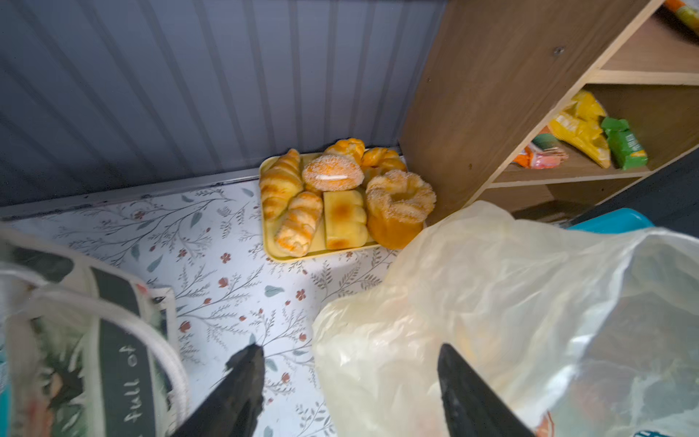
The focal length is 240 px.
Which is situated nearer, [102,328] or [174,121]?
[102,328]

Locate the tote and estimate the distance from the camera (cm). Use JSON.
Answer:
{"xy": [113, 341], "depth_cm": 23.4}

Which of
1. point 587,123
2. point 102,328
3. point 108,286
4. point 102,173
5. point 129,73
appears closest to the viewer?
point 102,328

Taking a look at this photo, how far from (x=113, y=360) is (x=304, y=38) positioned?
425 millimetres

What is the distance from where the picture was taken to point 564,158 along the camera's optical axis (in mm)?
364

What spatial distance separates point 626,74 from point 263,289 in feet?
1.603

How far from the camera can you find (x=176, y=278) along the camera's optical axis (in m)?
0.393

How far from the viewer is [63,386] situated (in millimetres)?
189

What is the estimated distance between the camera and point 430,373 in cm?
22.0

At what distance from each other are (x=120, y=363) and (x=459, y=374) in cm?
30.9

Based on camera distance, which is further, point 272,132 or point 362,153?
point 362,153

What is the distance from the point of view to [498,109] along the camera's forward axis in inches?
11.84

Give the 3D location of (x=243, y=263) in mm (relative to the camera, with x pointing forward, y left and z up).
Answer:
(418, 181, -71)

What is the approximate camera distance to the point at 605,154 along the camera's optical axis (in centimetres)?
37.7

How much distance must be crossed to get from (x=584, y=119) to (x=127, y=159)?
0.767 m

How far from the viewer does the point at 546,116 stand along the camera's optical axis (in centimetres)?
24.6

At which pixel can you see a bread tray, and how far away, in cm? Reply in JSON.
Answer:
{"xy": [279, 257], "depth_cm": 41.7}

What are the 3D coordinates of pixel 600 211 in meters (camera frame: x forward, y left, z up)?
(0.514, -0.528, 0.014)

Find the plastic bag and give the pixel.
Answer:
(492, 295)

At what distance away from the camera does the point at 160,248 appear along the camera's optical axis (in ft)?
1.350
